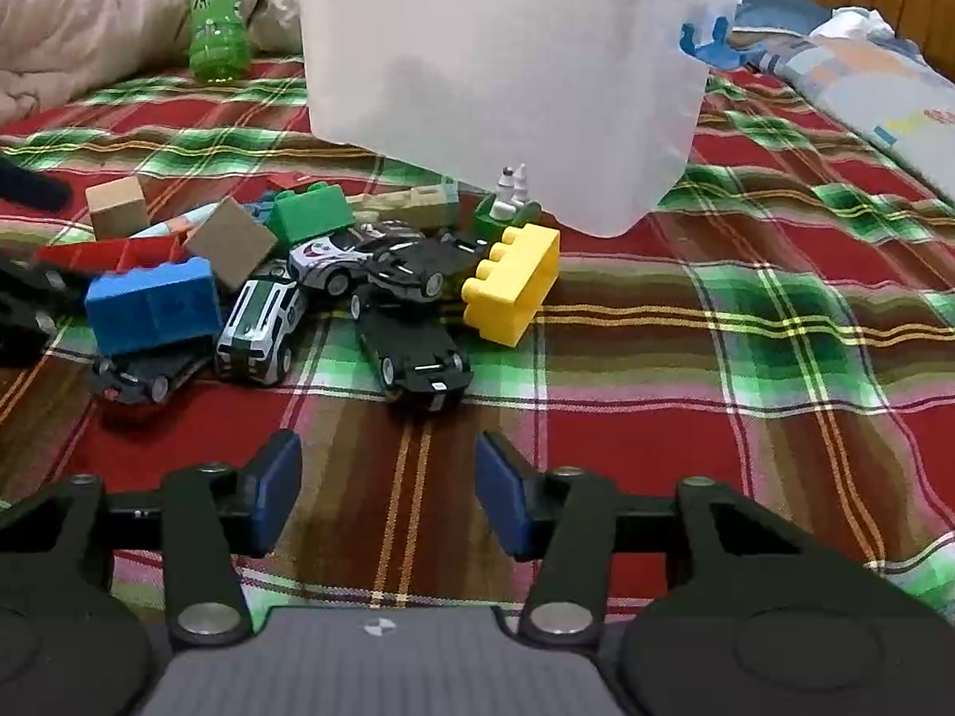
Q: Tell me: right or left, which way does the green brick seen at (309, 215) have to move to be centred across the width of the photo?
A: Right
Q: The black toy car seen at (416, 352) doesn't move. Which way, right or left, does the striped car seen at (259, 324) need to travel in the image to reach it?
A: Right
Q: In the frame, is the yellow brick seen at (514, 276) to the right or to the left of the striped car seen at (259, 324)?
A: Right
Q: State whether the white plastic tub seen at (500, 67) lies to the right or left of the striped car seen at (259, 324) as seen in the image.
A: Right
Q: For moving the yellow brick seen at (514, 276) to the white plastic tub seen at (500, 67), state the direction in the image: up or down.
A: Up
